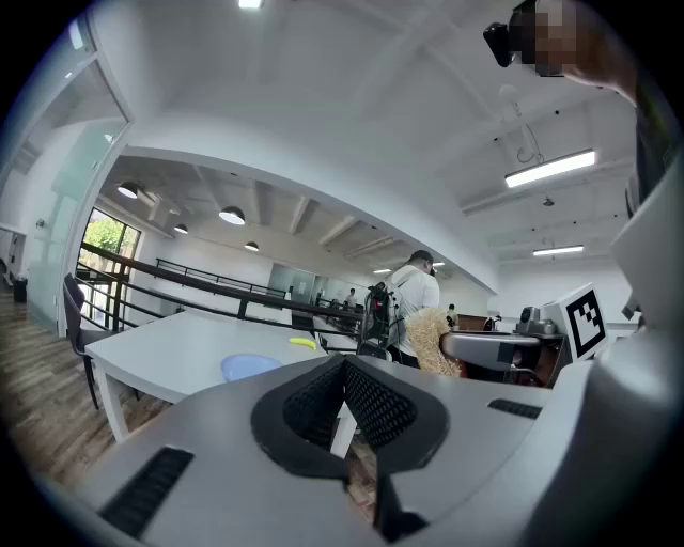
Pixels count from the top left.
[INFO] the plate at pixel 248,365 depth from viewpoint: 0.55 metres
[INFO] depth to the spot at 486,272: 3.38 metres
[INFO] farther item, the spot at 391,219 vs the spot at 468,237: The spot at 468,237
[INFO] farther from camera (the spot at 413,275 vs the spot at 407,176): The spot at 407,176
